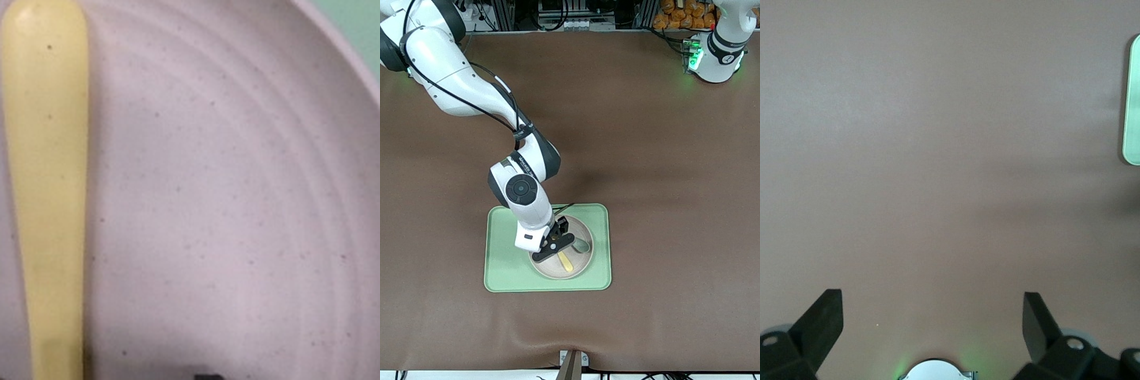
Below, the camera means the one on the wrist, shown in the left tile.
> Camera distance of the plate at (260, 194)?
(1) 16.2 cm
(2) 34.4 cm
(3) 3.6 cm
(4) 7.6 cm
1
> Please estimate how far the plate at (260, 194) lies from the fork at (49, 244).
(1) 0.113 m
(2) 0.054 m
2
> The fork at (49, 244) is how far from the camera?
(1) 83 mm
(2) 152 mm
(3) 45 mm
2
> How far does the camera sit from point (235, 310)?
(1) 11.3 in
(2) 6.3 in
2
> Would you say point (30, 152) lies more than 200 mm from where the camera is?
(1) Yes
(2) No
2
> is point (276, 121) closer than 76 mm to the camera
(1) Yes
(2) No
2
